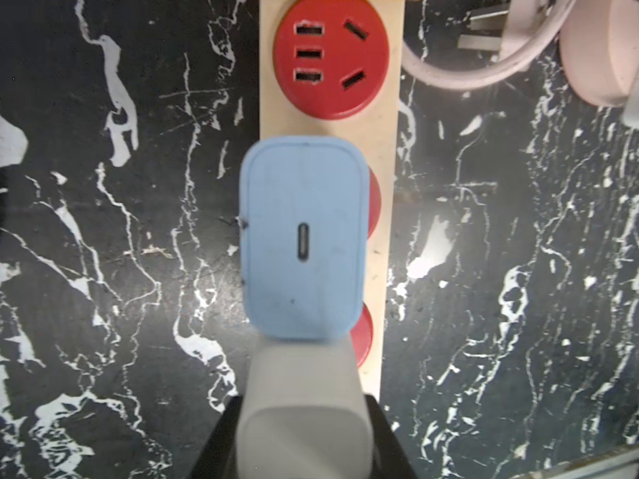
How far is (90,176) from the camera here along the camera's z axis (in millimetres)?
159

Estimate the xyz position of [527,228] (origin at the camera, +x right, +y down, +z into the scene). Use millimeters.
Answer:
(138, -8, 242)

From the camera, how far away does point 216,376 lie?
215 mm

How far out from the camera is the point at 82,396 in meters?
0.20

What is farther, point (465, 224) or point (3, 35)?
point (465, 224)

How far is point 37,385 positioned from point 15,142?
0.394 ft

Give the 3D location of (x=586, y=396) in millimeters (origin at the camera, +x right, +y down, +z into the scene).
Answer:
(230, 126, 326)

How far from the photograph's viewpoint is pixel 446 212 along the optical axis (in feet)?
0.72

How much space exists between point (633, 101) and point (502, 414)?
23.0cm

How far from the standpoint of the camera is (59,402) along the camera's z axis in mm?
193

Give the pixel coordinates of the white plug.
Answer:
[303, 451]

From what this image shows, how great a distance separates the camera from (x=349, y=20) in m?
0.10

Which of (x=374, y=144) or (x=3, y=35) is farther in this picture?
(x=3, y=35)

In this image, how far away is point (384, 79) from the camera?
0.10m

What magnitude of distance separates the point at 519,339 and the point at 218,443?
26.2 centimetres

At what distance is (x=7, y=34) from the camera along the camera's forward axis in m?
0.13

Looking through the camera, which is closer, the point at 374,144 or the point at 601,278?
the point at 374,144

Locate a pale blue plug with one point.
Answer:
(303,242)

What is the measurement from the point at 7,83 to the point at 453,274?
253 mm
